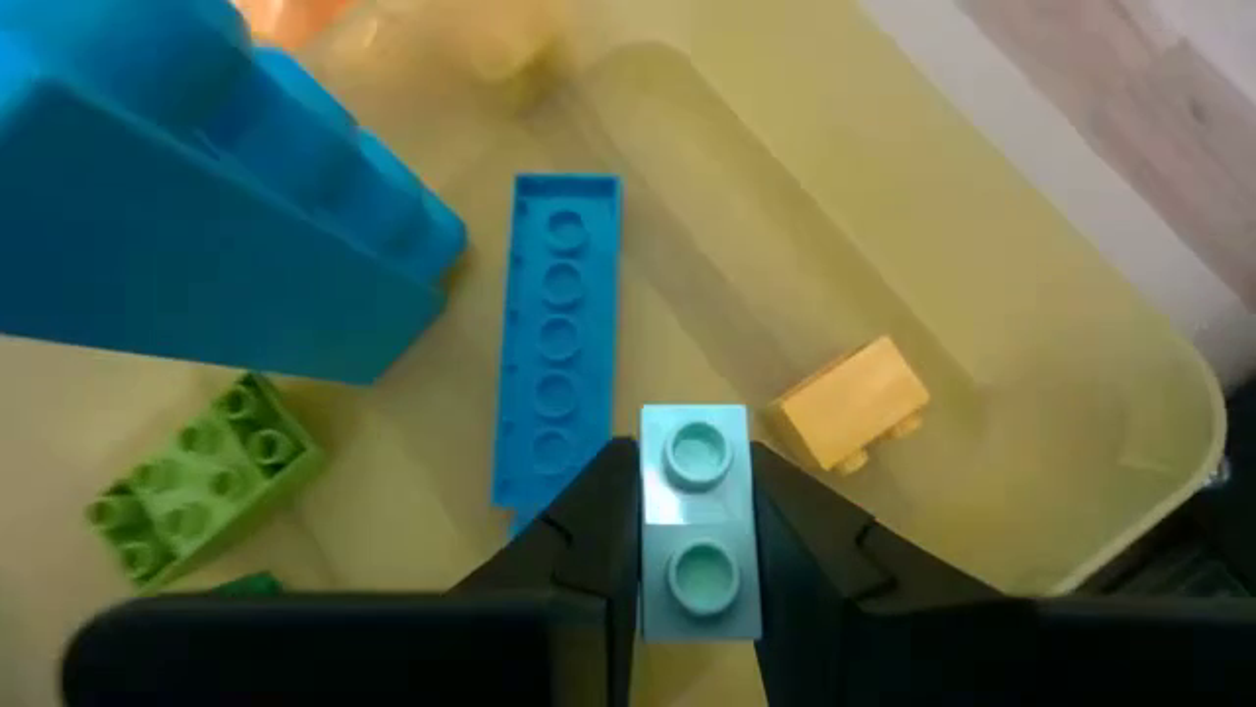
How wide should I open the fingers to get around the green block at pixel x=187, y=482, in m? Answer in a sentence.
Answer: The physical width of the green block at pixel x=187, y=482 comes out to 0.03m.
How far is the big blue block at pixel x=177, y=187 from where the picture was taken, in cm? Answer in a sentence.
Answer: The range from the camera to the big blue block at pixel x=177, y=187 is 10cm.
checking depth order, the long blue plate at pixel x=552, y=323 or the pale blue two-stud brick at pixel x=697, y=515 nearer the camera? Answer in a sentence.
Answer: Weighing the long blue plate at pixel x=552, y=323 against the pale blue two-stud brick at pixel x=697, y=515 for camera distance, the nearer is the pale blue two-stud brick.
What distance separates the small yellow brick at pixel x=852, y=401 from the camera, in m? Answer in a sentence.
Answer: From where the picture was taken, the small yellow brick at pixel x=852, y=401 is about 0.16m away.
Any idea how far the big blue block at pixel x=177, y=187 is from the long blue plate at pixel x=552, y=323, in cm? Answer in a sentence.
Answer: The distance from the big blue block at pixel x=177, y=187 to the long blue plate at pixel x=552, y=323 is 10cm.
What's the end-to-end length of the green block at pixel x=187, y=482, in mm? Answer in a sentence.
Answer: The overall length of the green block at pixel x=187, y=482 works out to 62mm.
